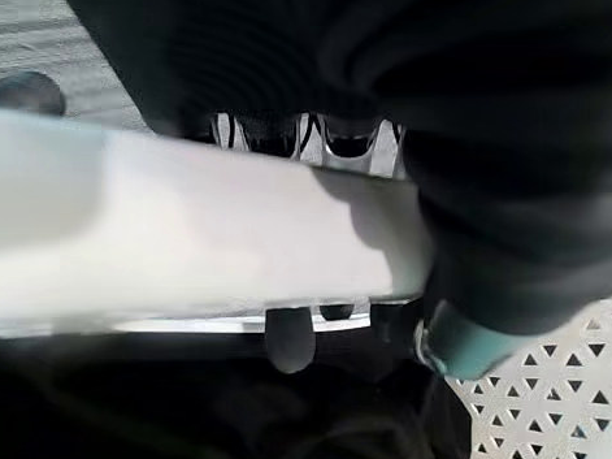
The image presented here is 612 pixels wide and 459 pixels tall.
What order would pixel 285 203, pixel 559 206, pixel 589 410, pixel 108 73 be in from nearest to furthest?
pixel 559 206, pixel 285 203, pixel 589 410, pixel 108 73

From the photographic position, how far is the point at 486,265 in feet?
0.202

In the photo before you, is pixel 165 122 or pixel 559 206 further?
pixel 165 122

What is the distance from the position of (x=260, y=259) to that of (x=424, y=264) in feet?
0.116

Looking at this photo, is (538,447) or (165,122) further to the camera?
(538,447)

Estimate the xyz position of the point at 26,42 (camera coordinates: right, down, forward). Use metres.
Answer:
(-0.357, -0.236, 0.563)

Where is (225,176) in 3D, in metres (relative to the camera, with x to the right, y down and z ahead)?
(-0.013, -0.008, 0.068)

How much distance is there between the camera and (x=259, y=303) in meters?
0.070

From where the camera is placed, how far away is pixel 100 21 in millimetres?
67

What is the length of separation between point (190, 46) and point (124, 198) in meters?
0.027

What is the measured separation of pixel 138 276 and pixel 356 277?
0.041 metres

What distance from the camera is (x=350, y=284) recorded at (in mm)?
79

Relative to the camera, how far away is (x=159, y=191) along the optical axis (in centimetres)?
6.4

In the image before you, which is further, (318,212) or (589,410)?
(589,410)

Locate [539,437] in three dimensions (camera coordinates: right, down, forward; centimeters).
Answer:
(11.5, 10.2, 18.6)

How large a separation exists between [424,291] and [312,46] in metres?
0.051

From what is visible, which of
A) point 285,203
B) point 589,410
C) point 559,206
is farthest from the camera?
point 589,410

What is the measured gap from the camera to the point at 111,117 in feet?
2.011

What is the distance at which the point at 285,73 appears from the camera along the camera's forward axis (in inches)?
2.89

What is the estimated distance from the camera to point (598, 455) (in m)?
0.164

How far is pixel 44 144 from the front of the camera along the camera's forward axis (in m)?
0.062

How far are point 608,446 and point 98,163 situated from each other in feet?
0.701

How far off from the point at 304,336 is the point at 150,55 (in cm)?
6.8
